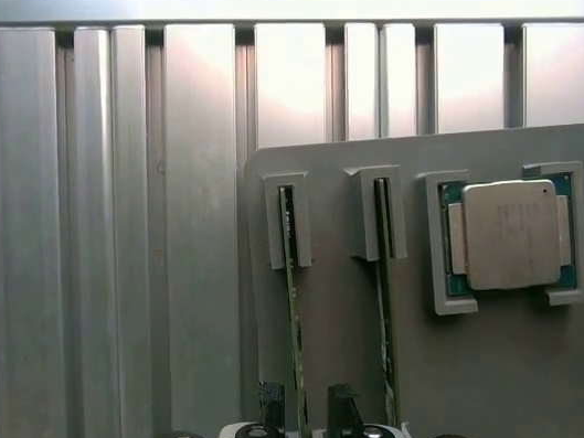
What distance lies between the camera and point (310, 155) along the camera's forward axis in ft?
0.617

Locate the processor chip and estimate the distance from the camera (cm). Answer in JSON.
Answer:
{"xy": [508, 234], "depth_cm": 17.4}

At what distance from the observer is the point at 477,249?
17.4 centimetres

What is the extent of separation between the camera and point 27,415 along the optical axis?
0.187m

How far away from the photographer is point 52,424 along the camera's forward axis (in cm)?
18.8

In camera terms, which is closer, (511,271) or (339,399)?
(339,399)

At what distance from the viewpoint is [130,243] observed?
0.191m

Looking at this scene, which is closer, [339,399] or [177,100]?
[339,399]

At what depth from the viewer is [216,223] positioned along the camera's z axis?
7.55 inches

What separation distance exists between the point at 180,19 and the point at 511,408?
22.6 centimetres

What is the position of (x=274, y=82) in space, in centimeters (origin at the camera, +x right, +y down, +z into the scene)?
(-0.8, -6.0, 19.4)

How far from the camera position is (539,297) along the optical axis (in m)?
0.186

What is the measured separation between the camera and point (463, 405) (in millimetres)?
187

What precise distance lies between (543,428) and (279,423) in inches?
5.84

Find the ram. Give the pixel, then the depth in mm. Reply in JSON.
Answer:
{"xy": [288, 241], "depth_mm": 163}

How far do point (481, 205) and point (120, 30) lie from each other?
0.172 meters

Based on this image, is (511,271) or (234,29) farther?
(234,29)

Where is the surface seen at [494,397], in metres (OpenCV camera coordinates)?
(0.089, 0.079, 0.188)
